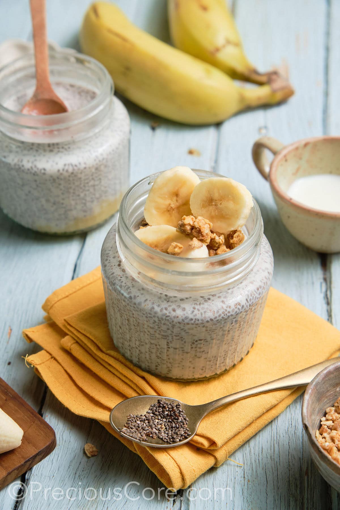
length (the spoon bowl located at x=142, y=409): 4.4 centimeters
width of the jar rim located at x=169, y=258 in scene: 6.7 centimeters
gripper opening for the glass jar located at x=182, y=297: 8.5 centimeters
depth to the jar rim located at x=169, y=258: 37.5 centimeters
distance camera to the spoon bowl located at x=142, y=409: 40.3 centimeters
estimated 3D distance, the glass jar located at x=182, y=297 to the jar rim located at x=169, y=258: 2.4 centimeters
